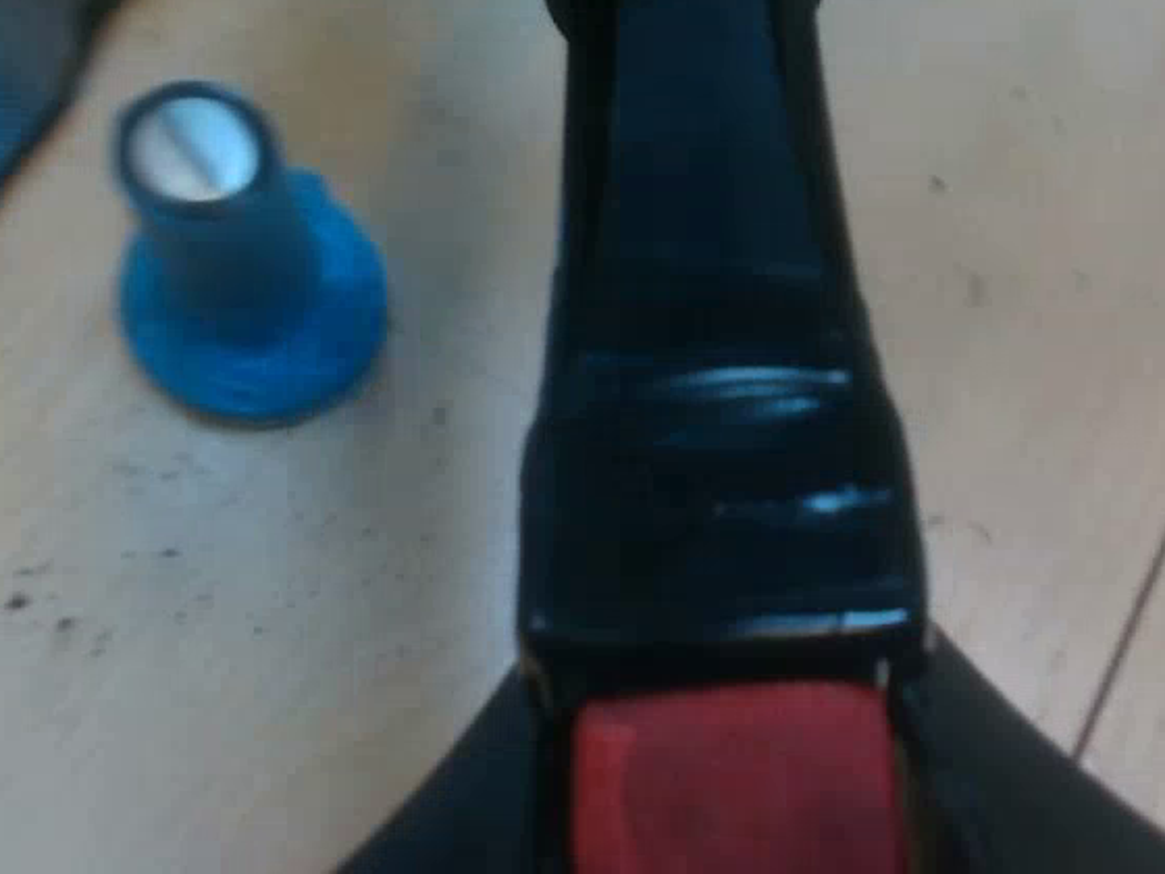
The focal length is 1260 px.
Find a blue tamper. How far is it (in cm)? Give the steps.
Position in the image: (252, 281)
Opposite edges: (127, 255), (372, 246)
Size in the image = √((372 - 127)² + (255 - 246)²) = 245 px
Real size ≈ 4.6 cm
Distance from the camera = focal length · real size / size in the image = 1260 · 4.6 / 245 = 23.7 cm
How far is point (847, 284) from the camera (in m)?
0.098
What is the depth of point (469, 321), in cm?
27.0
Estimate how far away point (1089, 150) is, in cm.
31.1
